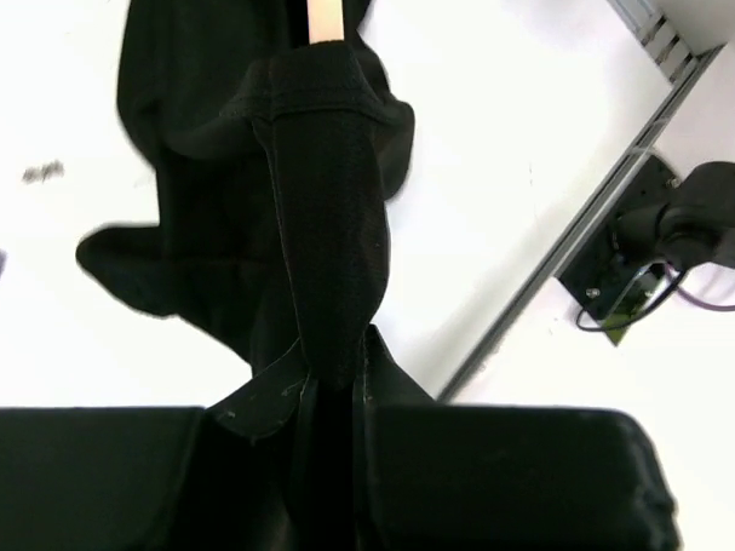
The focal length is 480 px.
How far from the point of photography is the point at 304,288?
99 mm

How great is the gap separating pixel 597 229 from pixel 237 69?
0.400m

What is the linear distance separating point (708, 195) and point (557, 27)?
0.816ft

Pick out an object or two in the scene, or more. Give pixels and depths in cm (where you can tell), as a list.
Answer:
- t-shirt (328, 211): 9.6 cm
- hanger (323, 7)

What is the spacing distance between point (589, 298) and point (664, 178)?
6.97 inches

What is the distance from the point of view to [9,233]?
36.3 cm

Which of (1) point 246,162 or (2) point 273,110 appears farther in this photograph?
(1) point 246,162

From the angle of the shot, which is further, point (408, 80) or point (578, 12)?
point (578, 12)

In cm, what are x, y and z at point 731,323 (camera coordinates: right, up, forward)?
(45.5, -6.0, 59.0)

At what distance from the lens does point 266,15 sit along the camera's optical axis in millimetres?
403

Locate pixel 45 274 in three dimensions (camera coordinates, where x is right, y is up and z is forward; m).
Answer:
(-0.254, 0.001, 0.370)

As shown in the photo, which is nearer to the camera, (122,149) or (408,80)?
(122,149)

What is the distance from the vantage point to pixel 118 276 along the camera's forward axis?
1.244ft

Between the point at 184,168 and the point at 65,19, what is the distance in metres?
0.150

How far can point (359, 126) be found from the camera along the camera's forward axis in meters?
0.095

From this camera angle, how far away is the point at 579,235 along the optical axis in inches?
20.35

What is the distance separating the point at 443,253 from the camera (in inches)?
18.64

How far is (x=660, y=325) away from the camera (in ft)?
1.822
